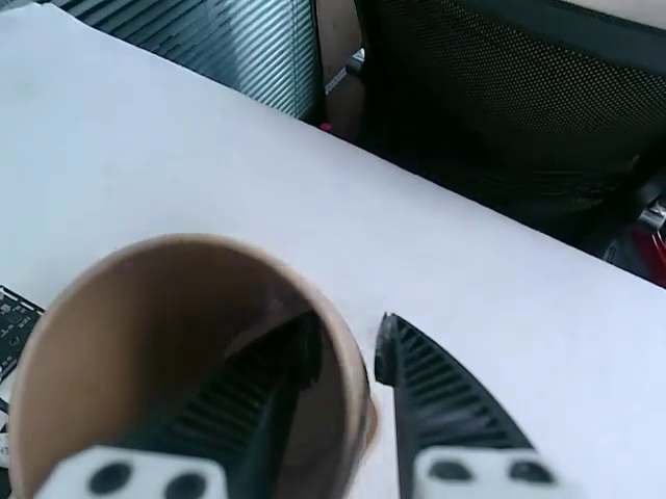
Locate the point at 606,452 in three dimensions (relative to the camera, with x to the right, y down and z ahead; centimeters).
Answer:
(19.9, 14.9, 33.6)

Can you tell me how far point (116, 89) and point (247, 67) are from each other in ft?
1.606

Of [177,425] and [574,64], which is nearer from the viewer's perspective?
[177,425]

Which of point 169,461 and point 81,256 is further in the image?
point 81,256

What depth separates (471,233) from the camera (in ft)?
1.404

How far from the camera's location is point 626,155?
51.2 centimetres

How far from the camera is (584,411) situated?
0.351 meters

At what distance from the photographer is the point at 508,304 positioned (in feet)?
1.291

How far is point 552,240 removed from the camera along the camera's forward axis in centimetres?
42.6

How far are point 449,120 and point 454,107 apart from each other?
2.6 centimetres

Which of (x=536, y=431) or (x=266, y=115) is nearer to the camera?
(x=536, y=431)

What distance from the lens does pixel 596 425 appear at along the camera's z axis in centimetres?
34.5

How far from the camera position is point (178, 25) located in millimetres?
795

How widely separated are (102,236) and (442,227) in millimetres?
307

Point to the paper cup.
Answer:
(157, 312)

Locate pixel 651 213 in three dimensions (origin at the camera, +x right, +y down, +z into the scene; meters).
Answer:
(0.416, -0.038, 0.606)

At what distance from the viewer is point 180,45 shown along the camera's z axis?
815 mm

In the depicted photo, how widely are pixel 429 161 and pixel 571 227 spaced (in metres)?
0.219
